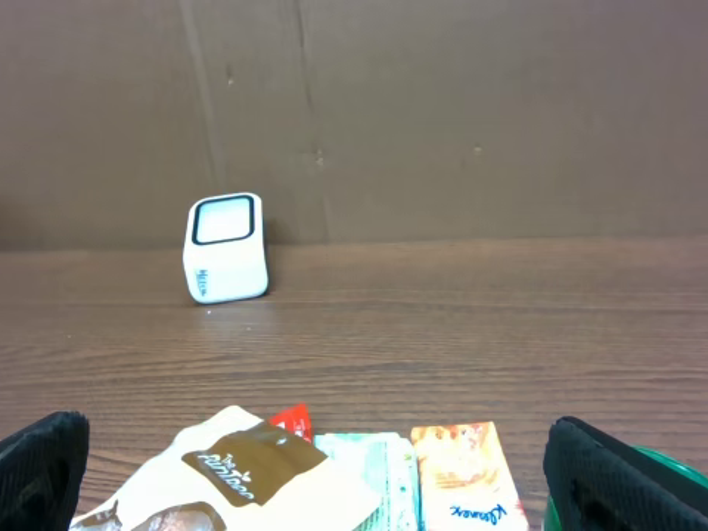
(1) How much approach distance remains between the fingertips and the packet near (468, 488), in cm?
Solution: 11.3
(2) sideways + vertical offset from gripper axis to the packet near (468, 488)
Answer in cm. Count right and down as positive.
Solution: +8.0, +14.7
